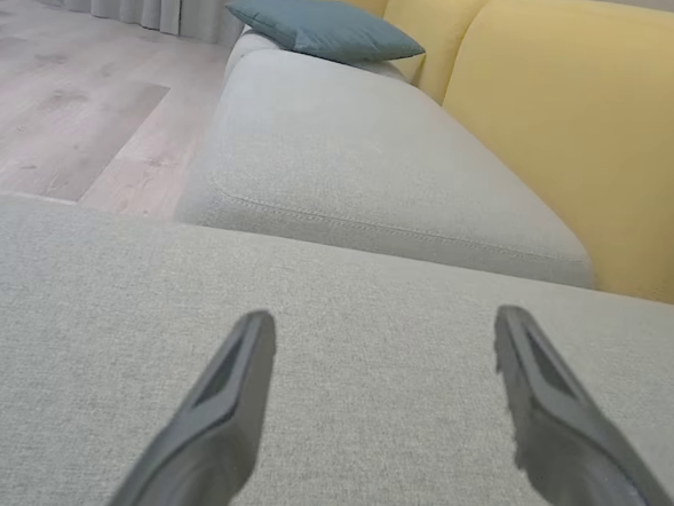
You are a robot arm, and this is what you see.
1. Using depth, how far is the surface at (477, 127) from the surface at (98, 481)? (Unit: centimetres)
129.3 centimetres.
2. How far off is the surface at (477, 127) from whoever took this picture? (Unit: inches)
54.2 inches.
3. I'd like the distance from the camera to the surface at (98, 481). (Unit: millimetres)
234 millimetres.
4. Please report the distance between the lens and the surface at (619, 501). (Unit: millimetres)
62 millimetres.
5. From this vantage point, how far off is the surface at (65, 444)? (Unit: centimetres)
24.7 centimetres.
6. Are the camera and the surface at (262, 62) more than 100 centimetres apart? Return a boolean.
True
